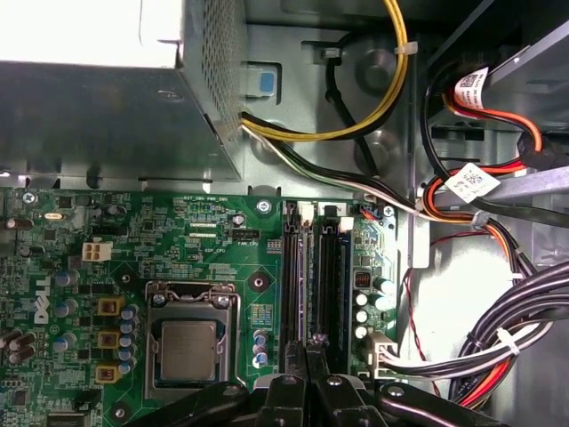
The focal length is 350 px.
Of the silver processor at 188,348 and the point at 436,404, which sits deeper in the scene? The silver processor at 188,348.
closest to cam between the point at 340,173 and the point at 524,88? The point at 524,88.
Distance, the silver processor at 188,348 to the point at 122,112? Approximately 14.5 cm.
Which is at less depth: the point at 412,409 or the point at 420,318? The point at 412,409.
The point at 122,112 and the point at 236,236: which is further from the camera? The point at 236,236.
